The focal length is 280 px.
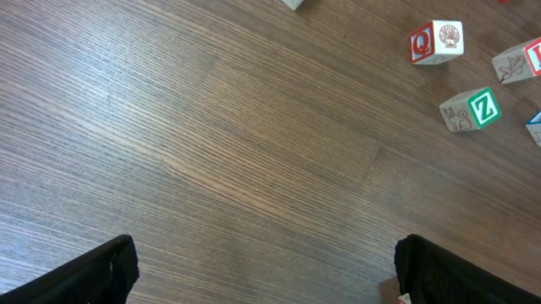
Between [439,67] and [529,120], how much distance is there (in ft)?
0.41

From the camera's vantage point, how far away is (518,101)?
11.44 inches

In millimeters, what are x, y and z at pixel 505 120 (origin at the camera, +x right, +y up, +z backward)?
(248, 34, -287)

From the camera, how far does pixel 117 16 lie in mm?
208

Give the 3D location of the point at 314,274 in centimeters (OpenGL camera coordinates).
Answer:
(3.7, -10.6, -23.8)

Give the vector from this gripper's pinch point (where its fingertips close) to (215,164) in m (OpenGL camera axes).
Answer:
(-0.044, 0.025, -0.127)

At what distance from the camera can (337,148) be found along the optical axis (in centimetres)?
24.5

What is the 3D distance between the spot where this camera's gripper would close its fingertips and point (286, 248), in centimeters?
14.7

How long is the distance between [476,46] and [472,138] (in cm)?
9.7

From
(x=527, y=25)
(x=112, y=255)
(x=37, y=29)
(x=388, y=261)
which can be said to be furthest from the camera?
(x=527, y=25)

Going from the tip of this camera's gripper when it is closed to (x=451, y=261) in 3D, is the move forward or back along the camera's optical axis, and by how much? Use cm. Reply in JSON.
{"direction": "back", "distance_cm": 2.2}

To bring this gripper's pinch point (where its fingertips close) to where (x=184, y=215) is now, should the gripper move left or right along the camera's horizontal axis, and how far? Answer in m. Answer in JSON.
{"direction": "left", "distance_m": 0.067}

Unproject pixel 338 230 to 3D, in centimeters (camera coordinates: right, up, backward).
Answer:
(6.0, -6.9, -24.4)

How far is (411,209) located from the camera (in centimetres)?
26.0

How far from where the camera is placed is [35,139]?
19.5cm

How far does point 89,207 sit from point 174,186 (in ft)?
0.20

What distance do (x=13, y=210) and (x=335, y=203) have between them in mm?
244

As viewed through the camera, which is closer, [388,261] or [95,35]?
[95,35]

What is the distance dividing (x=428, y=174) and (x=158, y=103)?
0.25 m

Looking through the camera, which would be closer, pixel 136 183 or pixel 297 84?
pixel 136 183

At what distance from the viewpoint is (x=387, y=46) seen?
0.26m

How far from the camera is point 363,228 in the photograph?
249mm

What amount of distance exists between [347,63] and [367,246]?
0.549ft

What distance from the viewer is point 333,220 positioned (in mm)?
243

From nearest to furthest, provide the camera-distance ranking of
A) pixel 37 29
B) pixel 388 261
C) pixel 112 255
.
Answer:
pixel 112 255
pixel 37 29
pixel 388 261

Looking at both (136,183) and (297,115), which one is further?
(297,115)

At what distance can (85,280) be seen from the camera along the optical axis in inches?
2.79
